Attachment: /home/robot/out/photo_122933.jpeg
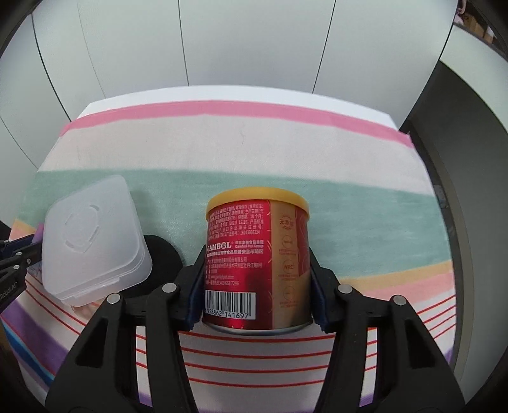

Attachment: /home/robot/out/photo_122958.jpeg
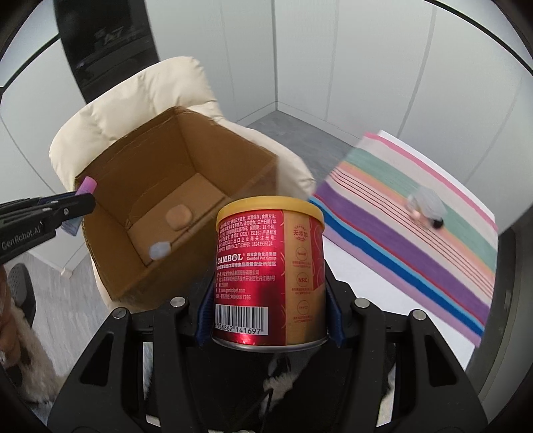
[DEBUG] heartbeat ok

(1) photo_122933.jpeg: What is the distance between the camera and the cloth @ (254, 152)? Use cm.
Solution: 16.8 cm
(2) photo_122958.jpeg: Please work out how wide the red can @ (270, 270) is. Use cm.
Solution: 5.0 cm
